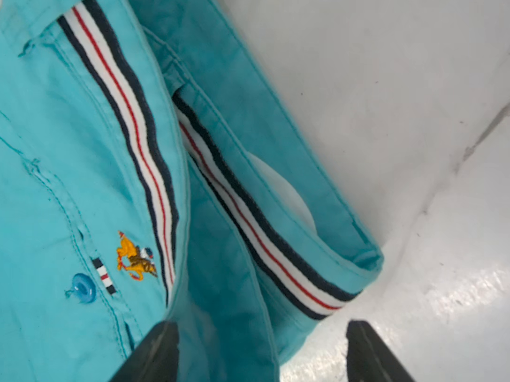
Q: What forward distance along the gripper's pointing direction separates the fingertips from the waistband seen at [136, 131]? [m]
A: 0.046
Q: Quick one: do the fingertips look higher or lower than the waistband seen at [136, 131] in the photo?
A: lower
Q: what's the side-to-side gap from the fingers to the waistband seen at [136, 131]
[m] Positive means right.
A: -0.049
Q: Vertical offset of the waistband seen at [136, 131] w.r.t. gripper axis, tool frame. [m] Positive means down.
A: -0.044
